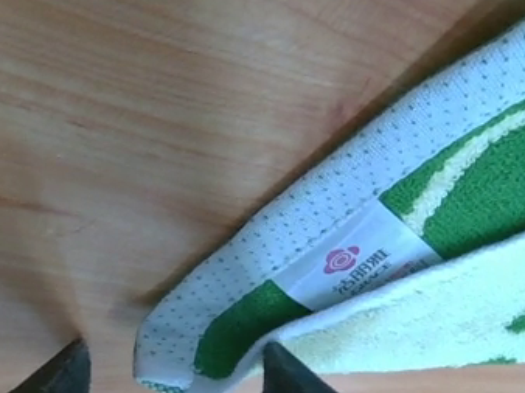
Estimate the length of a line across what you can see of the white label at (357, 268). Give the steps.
Physical size ≈ 3.0 cm
Edge pixels: (310, 307), (409, 228)
Apparent size = √((409 − 310)² + (307 − 228)²) = 127 px
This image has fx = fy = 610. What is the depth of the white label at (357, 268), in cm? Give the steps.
Depth = focal length × physical size / apparent size = 610 × 3.0 / 127 = 14.4 cm
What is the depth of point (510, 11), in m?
0.11
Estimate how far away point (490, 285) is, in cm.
15.3
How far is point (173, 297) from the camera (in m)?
0.14
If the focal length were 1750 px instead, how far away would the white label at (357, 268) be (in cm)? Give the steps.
Depth = focal length × physical size / apparent size = 1750 × 3.0 / 127 = 41.3 cm
